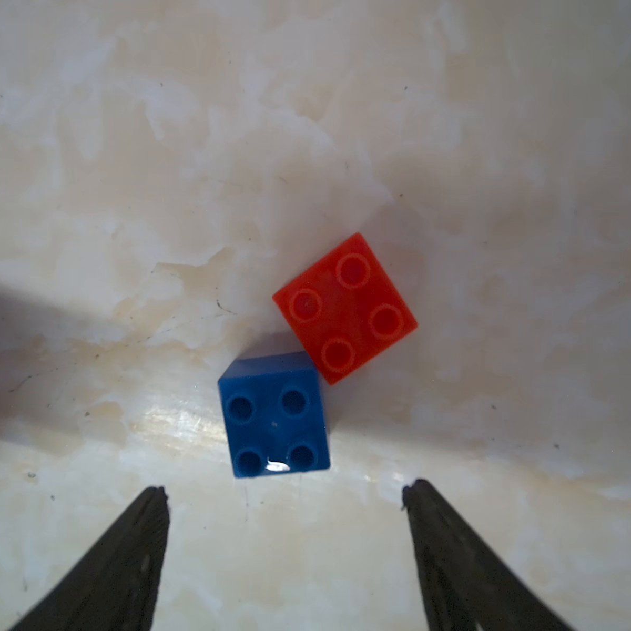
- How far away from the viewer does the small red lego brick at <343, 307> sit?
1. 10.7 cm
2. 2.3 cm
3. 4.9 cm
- 1
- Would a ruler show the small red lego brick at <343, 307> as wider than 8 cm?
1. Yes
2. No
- 2
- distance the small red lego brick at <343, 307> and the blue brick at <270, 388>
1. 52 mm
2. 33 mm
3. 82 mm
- 2
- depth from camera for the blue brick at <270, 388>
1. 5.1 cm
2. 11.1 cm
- 2
